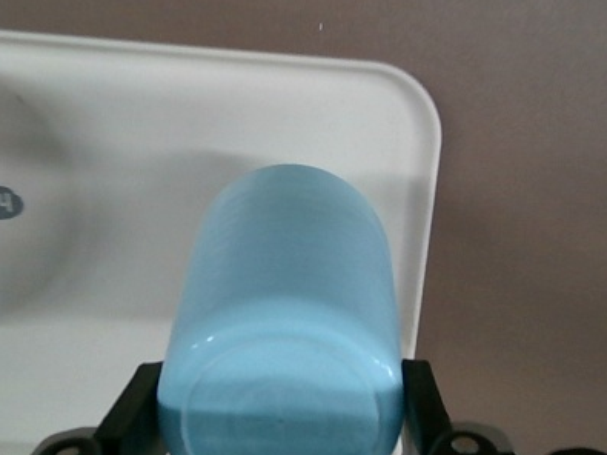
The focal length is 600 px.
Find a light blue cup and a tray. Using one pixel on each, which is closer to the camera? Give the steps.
Light blue cup: pixel (281, 388), depth ≈ 13.2 cm
Tray: pixel (111, 140), depth ≈ 26.7 cm
Compare the depths: 13.2 < 26.7
Answer: light blue cup
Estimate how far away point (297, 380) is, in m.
0.13
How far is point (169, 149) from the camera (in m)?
0.27
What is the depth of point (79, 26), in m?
0.26
